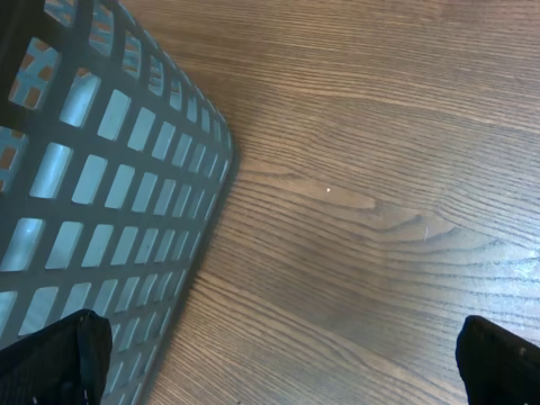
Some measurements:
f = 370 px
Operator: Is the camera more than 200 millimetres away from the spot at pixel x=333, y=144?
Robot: Yes
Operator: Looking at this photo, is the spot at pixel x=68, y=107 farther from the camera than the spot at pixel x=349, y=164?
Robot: No
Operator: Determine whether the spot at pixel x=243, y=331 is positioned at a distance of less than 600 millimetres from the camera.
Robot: Yes
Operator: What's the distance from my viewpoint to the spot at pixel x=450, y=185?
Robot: The camera sees the spot at pixel x=450, y=185 at a depth of 301 millimetres.
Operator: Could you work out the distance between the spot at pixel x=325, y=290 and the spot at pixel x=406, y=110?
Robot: The real-world distance between the spot at pixel x=325, y=290 and the spot at pixel x=406, y=110 is approximately 177 millimetres.
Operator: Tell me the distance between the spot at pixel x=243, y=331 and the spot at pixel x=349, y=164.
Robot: The distance separating the spot at pixel x=243, y=331 and the spot at pixel x=349, y=164 is roughly 185 millimetres.
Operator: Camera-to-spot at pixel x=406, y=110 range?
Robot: The scene depth at the spot at pixel x=406, y=110 is 323 millimetres.
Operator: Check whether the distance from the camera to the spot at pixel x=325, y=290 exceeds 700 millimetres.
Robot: No
